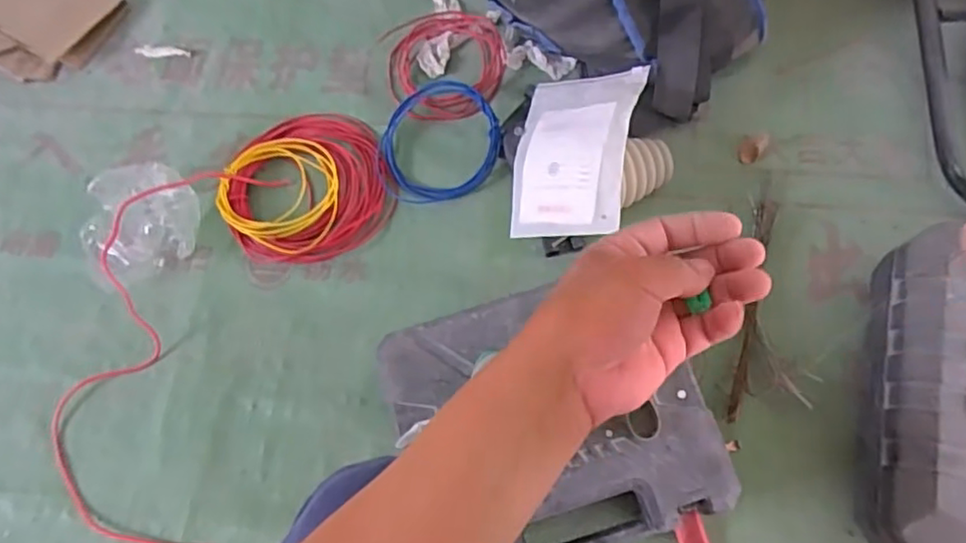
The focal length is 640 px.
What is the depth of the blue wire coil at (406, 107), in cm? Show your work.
Opposite edges: (379, 140), (503, 140)
Physical span ~ 14.8 cm
Span in pixels = 503 - 379 = 124 px
Distance from the camera = focal length * physical span / span in pixels = 640 * 14.8 / 124 = 76.4 cm
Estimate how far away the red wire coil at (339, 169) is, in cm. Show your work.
Opposite edges: (216, 194), (394, 195)
Physical span ~ 21.6 cm
Span in pixels = sqrt((394 - 216)**2 + (195 - 194)**2) = 178 px
Distance from the camera = focal length * physical span / span in pixels = 640 * 21.6 / 178 = 77.7 cm
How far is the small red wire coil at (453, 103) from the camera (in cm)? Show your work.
Opposite edges: (388, 65), (505, 65)
Physical span ~ 15.0 cm
Span in pixels = 505 - 388 = 117 px
Distance from the camera = focal length * physical span / span in pixels = 640 * 15.0 / 117 = 82.1 cm
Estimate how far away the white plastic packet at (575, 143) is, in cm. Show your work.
Opposite edges: (647, 65), (511, 238)
Physical span ~ 24.5 cm
Span in pixels = sqrt((647 - 511)**2 + (238 - 65)**2) = 220 px
Distance from the camera = focal length * physical span / span in pixels = 640 * 24.5 / 220 = 71.3 cm
